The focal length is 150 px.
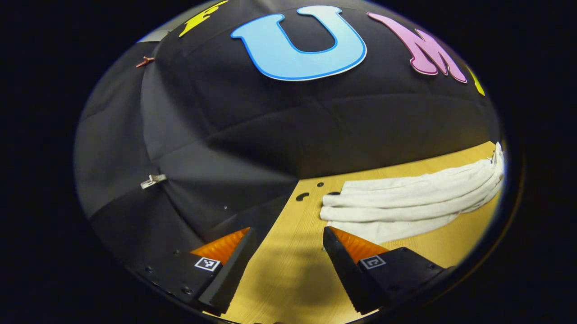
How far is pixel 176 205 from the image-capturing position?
355 mm

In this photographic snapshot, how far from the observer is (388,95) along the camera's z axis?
0.792 ft

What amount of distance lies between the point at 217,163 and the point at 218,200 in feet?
0.504

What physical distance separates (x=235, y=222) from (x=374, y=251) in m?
0.505

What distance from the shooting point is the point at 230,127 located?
382mm

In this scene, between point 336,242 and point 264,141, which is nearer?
point 336,242

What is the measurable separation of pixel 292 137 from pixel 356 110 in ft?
0.618

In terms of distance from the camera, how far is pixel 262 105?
332 millimetres

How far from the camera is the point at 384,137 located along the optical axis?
1.071 ft

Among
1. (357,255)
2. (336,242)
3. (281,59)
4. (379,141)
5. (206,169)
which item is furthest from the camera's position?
(206,169)

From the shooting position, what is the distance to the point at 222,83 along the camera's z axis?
29.8 centimetres

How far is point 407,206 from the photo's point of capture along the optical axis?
0.689 ft

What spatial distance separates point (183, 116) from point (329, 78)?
453 mm

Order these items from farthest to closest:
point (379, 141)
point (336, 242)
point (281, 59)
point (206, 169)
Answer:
1. point (206, 169)
2. point (379, 141)
3. point (281, 59)
4. point (336, 242)

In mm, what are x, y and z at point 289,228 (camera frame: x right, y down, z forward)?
(3, 168, 304)

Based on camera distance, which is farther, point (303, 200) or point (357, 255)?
point (303, 200)

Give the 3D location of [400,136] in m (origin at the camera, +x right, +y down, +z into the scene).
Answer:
(0.315, -0.090, 0.304)

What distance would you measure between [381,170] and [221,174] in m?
0.532

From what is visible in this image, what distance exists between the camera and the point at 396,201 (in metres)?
0.237

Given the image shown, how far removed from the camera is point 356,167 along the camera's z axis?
42.2cm

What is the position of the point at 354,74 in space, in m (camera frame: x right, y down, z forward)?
(0.145, -0.225, 0.233)

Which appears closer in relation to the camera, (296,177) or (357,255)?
(357,255)

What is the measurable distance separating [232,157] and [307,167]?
24.8 centimetres
